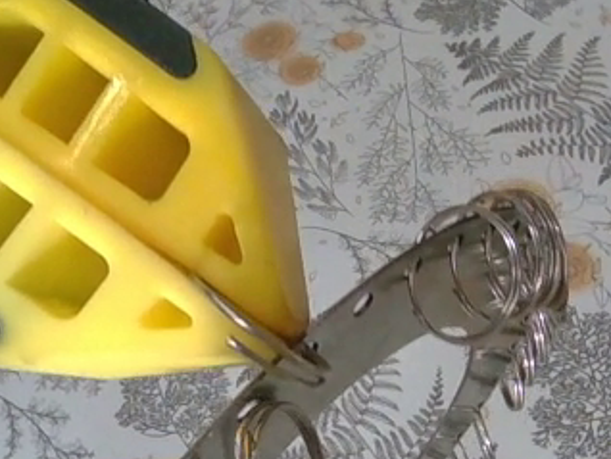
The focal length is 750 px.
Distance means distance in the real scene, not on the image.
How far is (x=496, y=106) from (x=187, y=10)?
0.814ft

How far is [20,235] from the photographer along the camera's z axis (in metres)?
0.093

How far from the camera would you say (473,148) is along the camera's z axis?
438mm

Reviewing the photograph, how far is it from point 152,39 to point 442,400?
289mm

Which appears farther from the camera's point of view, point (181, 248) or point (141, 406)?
point (141, 406)

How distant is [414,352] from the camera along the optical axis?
368 millimetres

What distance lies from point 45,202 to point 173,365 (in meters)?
0.026

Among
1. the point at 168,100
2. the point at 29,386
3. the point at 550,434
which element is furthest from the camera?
the point at 29,386

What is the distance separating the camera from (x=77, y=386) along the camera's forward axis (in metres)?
0.386

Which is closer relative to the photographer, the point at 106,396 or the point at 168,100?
the point at 168,100

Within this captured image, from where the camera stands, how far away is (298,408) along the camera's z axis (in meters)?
0.111

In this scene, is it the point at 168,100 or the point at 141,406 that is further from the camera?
the point at 141,406

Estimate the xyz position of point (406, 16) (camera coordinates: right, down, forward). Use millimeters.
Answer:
(67, -144, 515)

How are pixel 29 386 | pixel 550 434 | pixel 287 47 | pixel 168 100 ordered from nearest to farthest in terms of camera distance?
pixel 168 100, pixel 550 434, pixel 29 386, pixel 287 47

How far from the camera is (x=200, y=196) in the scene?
0.095 metres

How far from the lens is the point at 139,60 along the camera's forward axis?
94 millimetres

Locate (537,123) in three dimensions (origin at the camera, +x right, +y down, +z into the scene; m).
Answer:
(0.131, -0.060, 0.441)

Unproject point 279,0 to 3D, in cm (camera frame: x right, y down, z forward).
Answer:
(-2.0, -16.7, 55.0)

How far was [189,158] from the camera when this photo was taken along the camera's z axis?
95 mm

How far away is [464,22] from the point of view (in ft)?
1.648

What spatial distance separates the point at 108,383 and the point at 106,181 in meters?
0.313

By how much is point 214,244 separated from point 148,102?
0.020 m

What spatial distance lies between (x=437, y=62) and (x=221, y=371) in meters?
0.241
